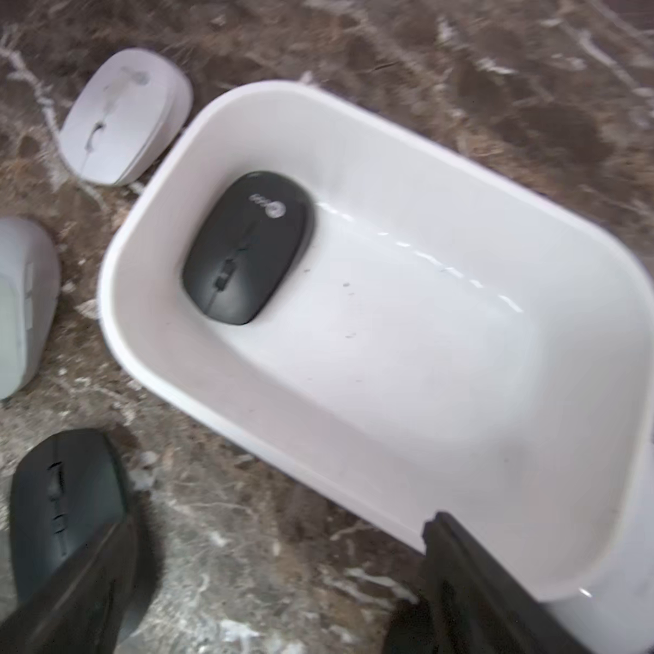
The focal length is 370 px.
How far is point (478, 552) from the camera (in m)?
0.077
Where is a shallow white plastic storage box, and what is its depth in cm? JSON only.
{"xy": [376, 141], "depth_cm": 19.7}
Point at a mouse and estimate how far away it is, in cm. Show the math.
Location: (248, 248)
Endpoints: (201, 311), (292, 180)
Span in pixels = sqrt((292 - 201)^2 + (311 - 180)^2) = 160 px
True span: about 9.1 cm
Distance from the camera = focal length * true span / span in pixels = 370 * 9.1 / 160 = 21.0 cm
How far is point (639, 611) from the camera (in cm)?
17.2
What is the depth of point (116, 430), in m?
0.211
